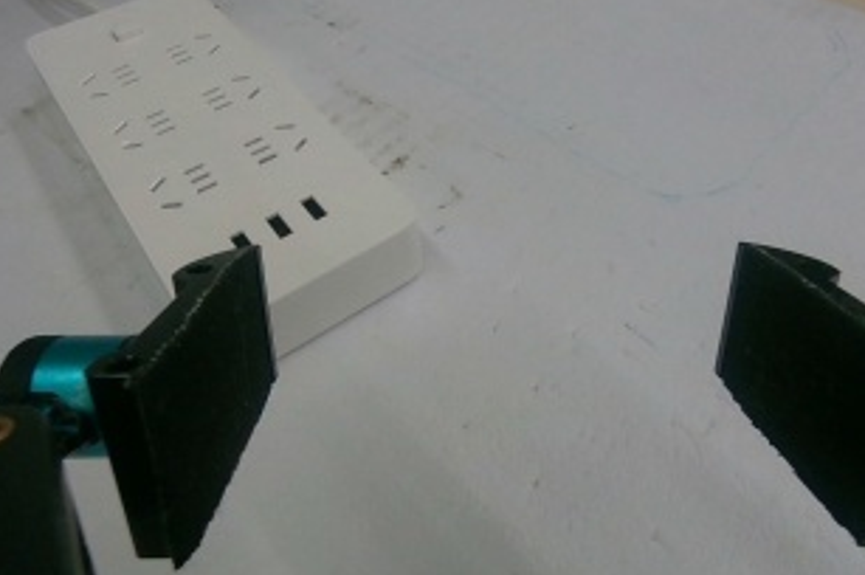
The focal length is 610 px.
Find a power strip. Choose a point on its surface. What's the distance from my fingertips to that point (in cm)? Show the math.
Where the fingertips would meet: pixel (495, 350), depth ≈ 11.2 cm
Power strip: pixel (229, 167), depth ≈ 23.4 cm
Ahead = object depth - fingertip depth = 23.4 - 11.2 = 12.2 cm
Right of the fingertips ≈ -9.2 cm
Down from the fingertips ≈ -6.3 cm
Distance = √(ahead² + right² + down²) = √(12.2² + (-9.2)² + (-6.3)²) = 16.5 cm
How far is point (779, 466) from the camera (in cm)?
19.2
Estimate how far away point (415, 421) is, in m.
0.204
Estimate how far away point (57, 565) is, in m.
0.051
